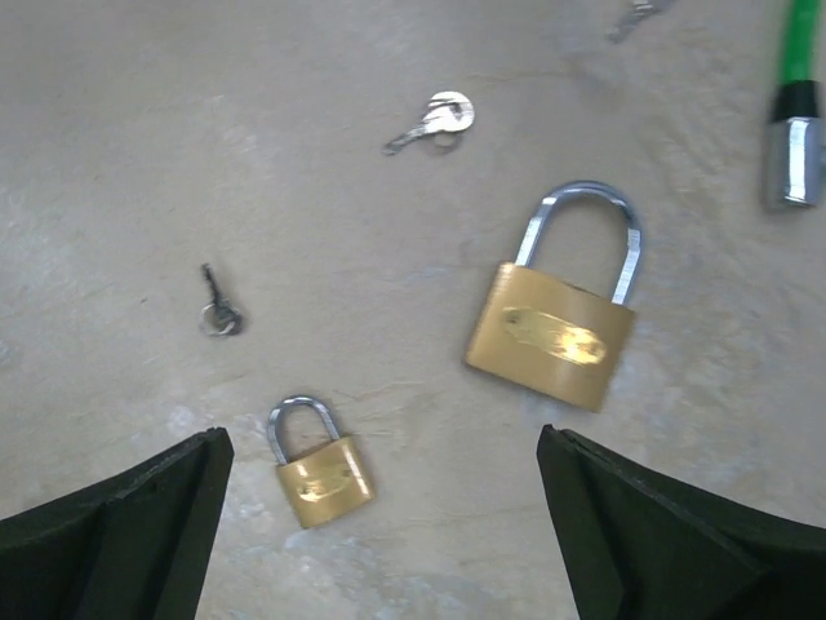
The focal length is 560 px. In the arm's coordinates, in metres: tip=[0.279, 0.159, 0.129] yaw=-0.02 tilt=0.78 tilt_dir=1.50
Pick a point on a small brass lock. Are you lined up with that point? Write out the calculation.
Small brass lock: at (324, 478)
Going straight down, the gripper lands at: (370, 404)
Gap right in the picture ≈ -0.021 m
Gap up in the picture ≈ -0.032 m
Picture right, in the arm's axes = (cos(yaw), sin(yaw)) = (cos(-0.02), sin(-0.02)) = (1.000, -0.020)
Picture up, in the arm's axes = (-sin(yaw), cos(yaw)) = (0.020, 1.000)
Move = gap right * picture right + gap up * picture up = -0.021 * (1.000, -0.020) + (-0.032) * (0.020, 1.000) = (-0.022, -0.032) m
New position = tip + move = (0.279, 0.159) + (-0.022, -0.032) = (0.257, 0.127) m
Length of the move = sqrt((-0.022)^2 + (-0.032)^2) = 0.039 m
Lined up (within 0.02 m)? 0.039 >= 0.02, so no
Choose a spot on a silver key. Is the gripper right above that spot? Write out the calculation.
Silver key: at (449, 119)
Going straight down, the gripper lands at: (370, 404)
Gap right in the picture ≈ 0.036 m
Gap up in the picture ≈ 0.133 m
Picture right, in the arm's axes = (cos(yaw), sin(yaw)) = (cos(-0.02), sin(-0.02)) = (1.000, -0.020)
Picture up, in the arm's axes = (-sin(yaw), cos(yaw)) = (0.020, 1.000)
Move = gap right * picture right + gap up * picture up = 0.036 * (1.000, -0.020) + 0.133 * (0.020, 1.000) = (0.039, 0.132) m
New position = tip + move = (0.279, 0.159) + (0.039, 0.132) = (0.318, 0.291) m
Length of the move = sqrt(0.039^2 + 0.132^2) = 0.138 m
Lined up (within 0.02 m)? 0.138 >= 0.02, so no
